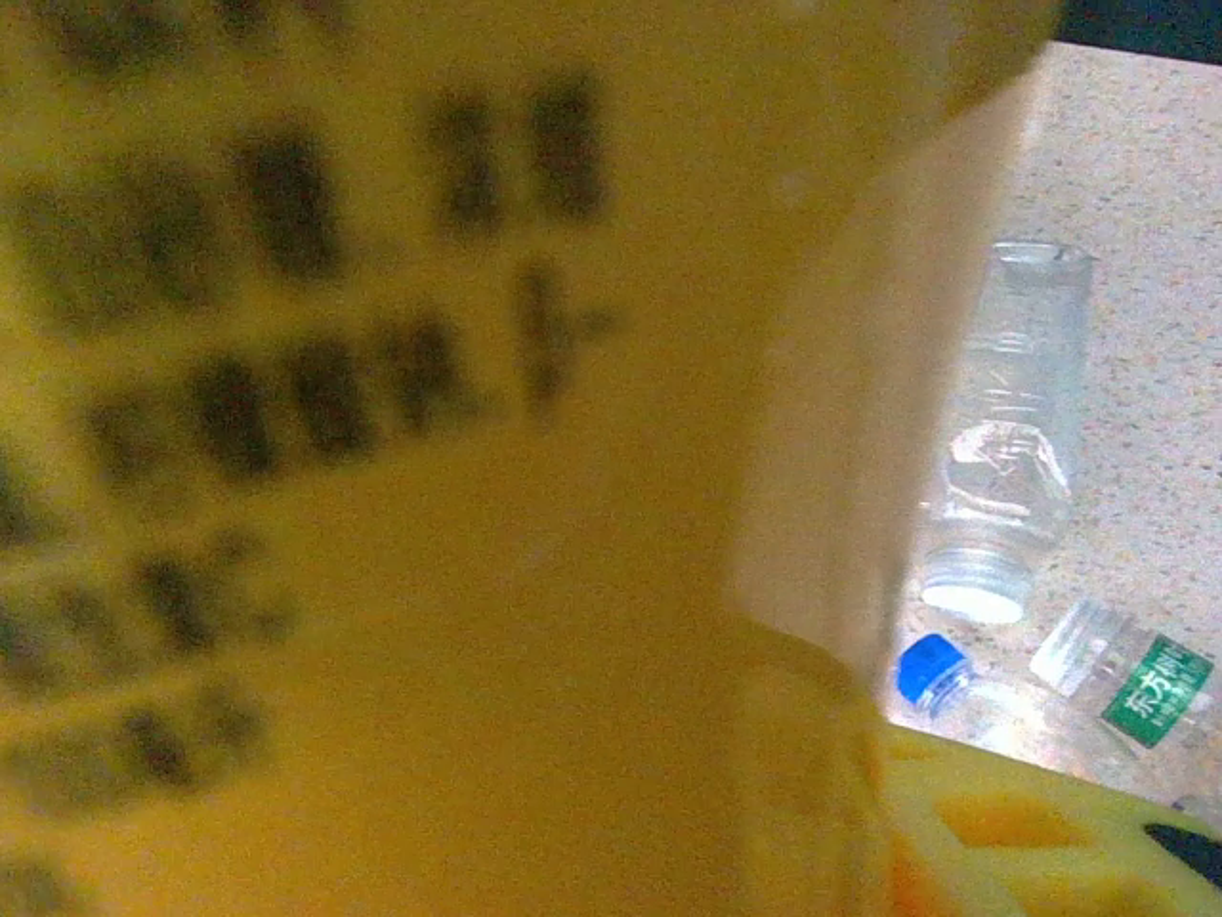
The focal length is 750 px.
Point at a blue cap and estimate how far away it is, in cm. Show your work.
Pixel: (930, 658)
Edges: (897, 686), (950, 642)
Span in the image = √((950 - 897)² + (686 - 642)²) = 69 px
True span ≈ 2.8 cm
Depth = focal length · true span / span in the image = 750 · 2.8 / 69 = 30.4 cm
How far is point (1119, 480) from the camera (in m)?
0.352
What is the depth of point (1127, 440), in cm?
36.0
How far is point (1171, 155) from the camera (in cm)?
43.1
